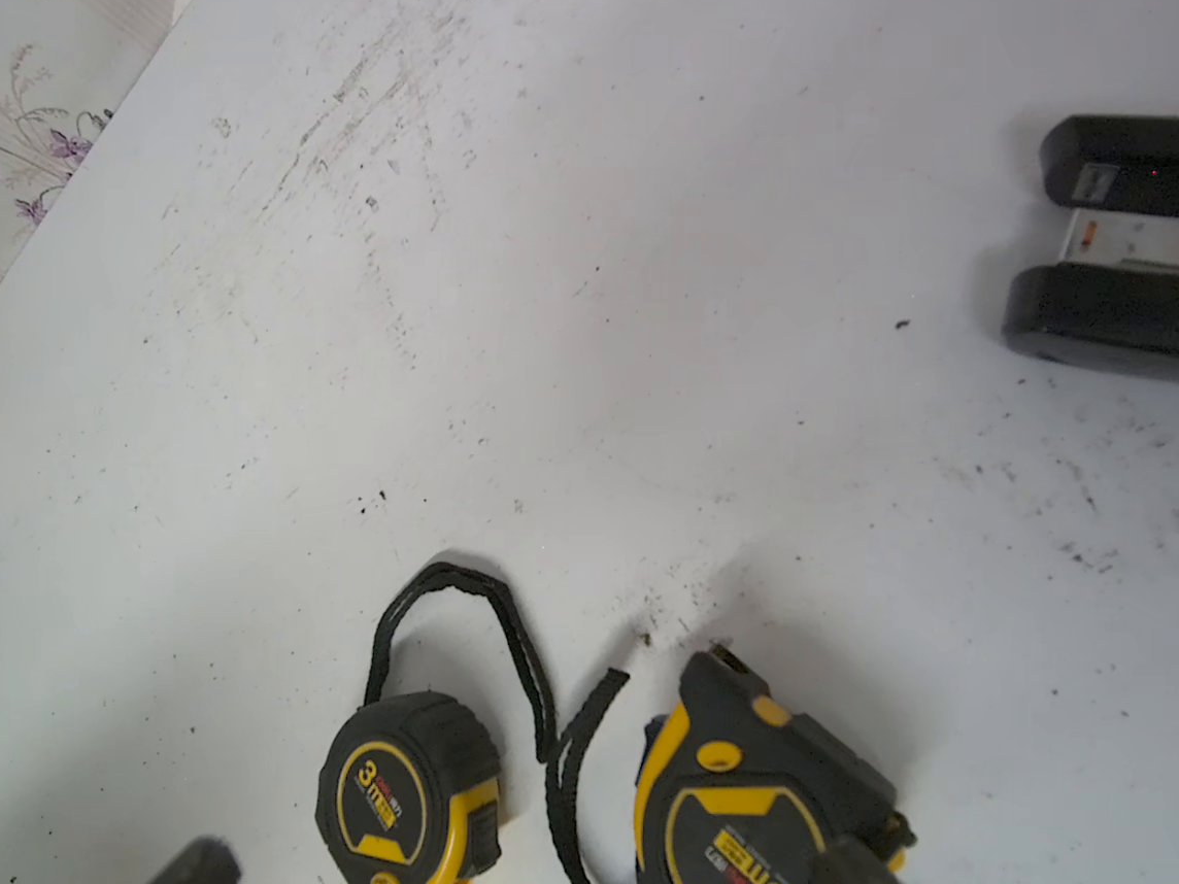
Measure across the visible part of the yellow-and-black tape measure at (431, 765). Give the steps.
Physical size: about 5.7 cm
Edges: (340, 730), (500, 793)
Apparent size = sqrt((500 - 340)^2 + (793 - 730)^2) = 172 px
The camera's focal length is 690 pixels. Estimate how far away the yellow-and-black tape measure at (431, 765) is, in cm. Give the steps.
Depth = focal length * physical size / apparent size = 690 * 5.7 / 172 = 22.9 cm
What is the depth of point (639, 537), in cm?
22.8
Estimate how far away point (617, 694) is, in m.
0.226
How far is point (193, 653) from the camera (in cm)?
33.4
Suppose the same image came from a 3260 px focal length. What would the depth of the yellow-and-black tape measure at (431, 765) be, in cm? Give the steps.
Depth = focal length * physical size / apparent size = 3260 * 5.7 / 172 = 108.0 cm
